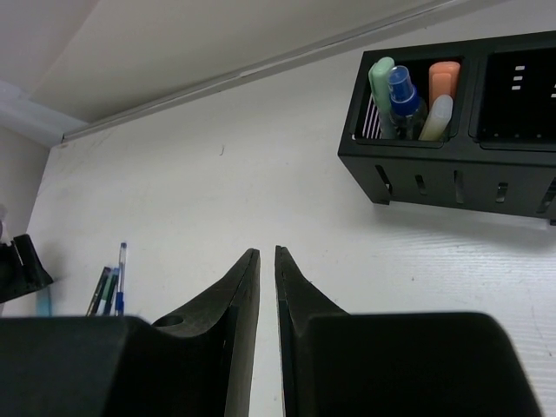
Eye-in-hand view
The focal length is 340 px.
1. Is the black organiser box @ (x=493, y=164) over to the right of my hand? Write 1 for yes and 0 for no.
1
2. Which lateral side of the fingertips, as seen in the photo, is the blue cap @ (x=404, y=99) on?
right
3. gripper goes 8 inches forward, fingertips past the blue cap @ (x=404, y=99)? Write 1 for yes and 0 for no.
1
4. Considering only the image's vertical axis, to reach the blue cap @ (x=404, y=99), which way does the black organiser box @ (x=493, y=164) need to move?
up
